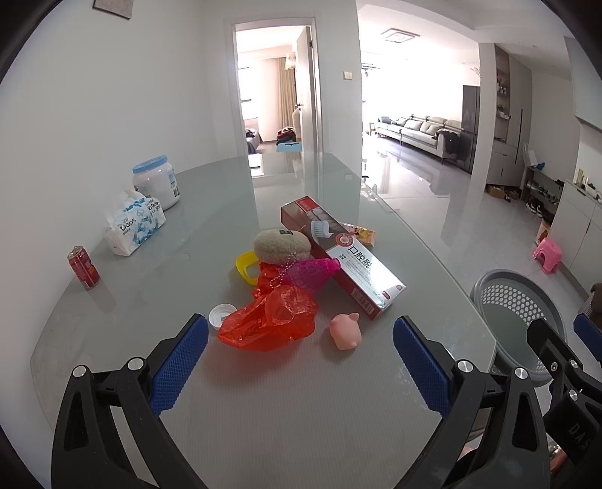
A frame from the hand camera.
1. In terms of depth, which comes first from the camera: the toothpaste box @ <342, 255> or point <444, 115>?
toothpaste box @ <342, 255>
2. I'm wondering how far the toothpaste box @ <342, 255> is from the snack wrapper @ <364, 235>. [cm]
13.7
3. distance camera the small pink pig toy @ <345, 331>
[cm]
24.1
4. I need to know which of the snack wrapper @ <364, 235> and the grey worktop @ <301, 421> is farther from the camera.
snack wrapper
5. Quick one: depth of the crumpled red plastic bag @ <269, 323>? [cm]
20.4
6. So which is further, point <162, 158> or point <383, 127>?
point <383, 127>
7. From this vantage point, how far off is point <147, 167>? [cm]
53.9
